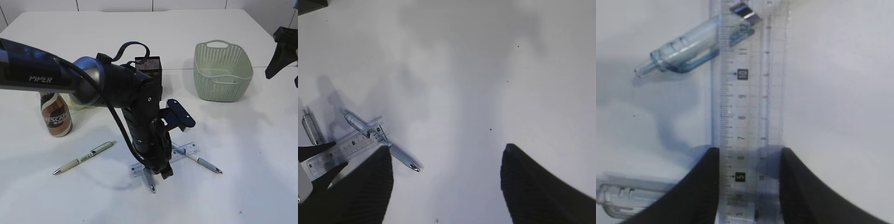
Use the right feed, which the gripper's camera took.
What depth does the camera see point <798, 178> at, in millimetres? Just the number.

87

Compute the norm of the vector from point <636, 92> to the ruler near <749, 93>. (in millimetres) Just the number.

59

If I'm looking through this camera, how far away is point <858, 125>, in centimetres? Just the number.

11.7

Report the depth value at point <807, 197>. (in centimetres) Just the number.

7.5

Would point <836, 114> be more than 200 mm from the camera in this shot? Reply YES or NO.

NO

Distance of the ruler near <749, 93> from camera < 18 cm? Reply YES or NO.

YES

